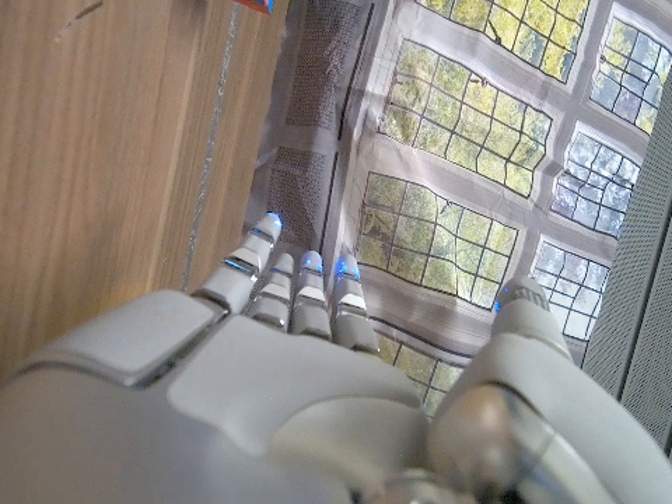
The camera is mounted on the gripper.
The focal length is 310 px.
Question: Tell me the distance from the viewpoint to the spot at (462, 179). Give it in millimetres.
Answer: about 579 millimetres

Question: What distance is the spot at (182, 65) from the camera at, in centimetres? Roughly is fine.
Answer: about 25 centimetres

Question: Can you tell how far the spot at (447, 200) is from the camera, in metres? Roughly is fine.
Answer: about 0.57 metres

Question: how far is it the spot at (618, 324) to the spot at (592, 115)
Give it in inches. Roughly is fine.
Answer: about 40 inches

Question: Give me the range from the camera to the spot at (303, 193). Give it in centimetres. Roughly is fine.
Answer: about 58 centimetres

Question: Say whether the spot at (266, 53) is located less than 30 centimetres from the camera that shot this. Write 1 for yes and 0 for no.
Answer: 0

